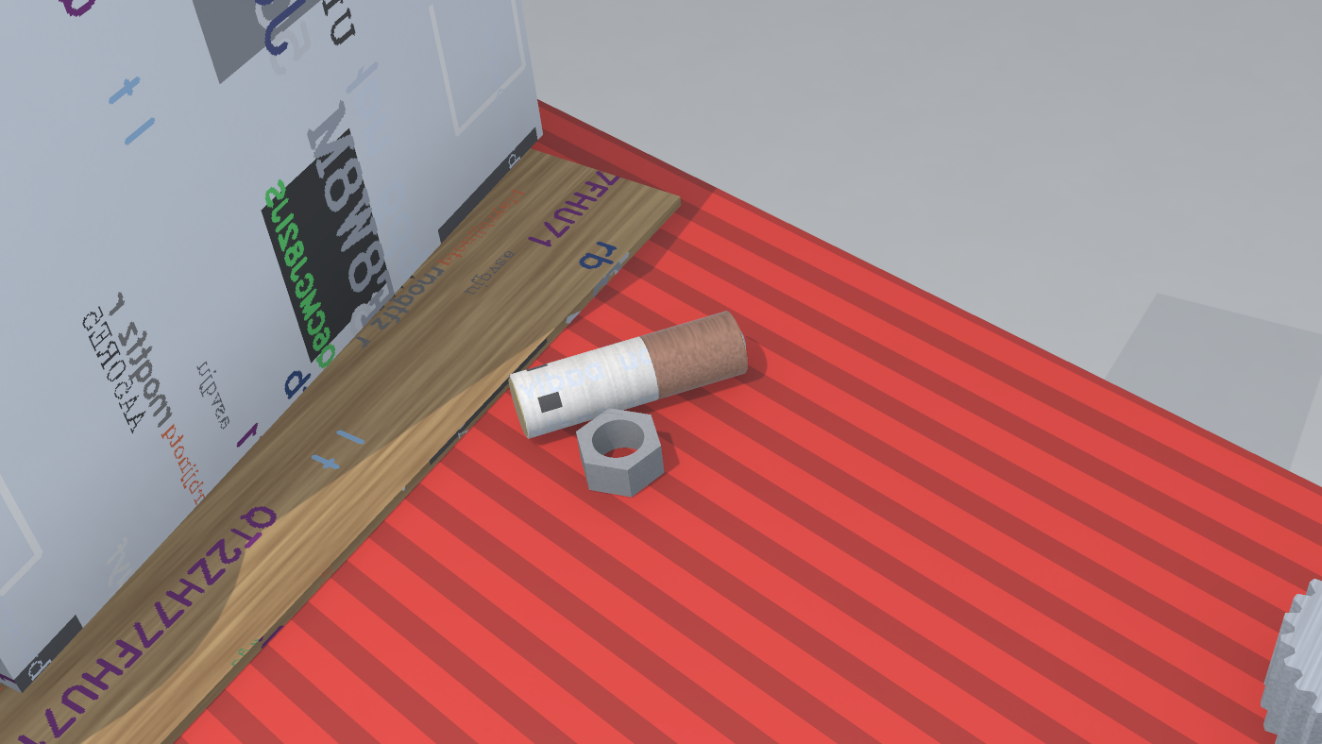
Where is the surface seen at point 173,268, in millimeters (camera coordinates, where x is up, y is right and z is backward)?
(20, -93, -305)

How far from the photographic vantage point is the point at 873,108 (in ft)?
5.642

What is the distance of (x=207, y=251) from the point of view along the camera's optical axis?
12.30 inches

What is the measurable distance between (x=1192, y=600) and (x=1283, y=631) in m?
0.027

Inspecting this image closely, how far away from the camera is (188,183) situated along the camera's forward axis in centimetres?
30.2

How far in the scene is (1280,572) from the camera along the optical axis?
30.0cm

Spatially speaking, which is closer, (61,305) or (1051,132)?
(61,305)

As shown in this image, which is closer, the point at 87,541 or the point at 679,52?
the point at 87,541

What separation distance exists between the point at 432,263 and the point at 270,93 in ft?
0.251

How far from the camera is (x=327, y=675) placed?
0.301 meters

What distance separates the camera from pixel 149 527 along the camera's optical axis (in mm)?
320

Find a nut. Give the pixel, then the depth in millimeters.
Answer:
(615, 436), 335 millimeters

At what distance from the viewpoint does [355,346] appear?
0.364 metres

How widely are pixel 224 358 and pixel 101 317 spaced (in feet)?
0.123

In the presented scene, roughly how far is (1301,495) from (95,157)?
236 mm

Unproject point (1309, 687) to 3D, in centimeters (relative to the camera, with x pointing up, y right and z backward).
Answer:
(-5.1, 10.6, -25.9)

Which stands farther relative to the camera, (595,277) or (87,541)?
(595,277)

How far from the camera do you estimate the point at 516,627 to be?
306mm
